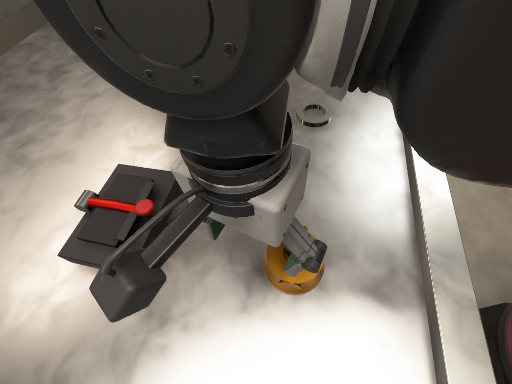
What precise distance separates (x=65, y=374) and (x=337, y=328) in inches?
12.25

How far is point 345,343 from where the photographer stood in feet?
0.91

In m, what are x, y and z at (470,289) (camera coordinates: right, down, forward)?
(0.244, 0.111, 0.282)

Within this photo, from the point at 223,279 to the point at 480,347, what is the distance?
0.28 metres

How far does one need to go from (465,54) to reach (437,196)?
0.37 metres

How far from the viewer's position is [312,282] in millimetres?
296

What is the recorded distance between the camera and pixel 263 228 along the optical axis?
0.518 ft

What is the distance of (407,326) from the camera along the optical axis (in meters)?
0.28

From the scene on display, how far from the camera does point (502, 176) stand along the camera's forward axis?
7.2 cm

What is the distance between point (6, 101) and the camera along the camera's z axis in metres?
0.58

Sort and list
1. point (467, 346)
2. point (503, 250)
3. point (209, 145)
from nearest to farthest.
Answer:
point (209, 145) → point (467, 346) → point (503, 250)

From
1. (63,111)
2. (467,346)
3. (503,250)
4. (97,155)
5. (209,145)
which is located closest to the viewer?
(209,145)

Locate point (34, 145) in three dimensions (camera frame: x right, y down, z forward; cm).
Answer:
(-43.9, -9.2, 49.3)

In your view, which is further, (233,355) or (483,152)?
(233,355)

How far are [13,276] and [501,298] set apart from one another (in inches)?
61.94

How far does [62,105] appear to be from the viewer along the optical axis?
0.56m

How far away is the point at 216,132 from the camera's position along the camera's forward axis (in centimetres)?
10.0

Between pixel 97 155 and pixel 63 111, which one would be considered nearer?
pixel 97 155

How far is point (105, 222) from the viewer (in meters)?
0.34

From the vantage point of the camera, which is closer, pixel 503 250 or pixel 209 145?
pixel 209 145

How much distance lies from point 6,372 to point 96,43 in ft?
1.33

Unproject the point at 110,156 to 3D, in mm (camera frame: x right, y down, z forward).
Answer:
(-271, -66, 463)

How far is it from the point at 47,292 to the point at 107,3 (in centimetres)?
40.6
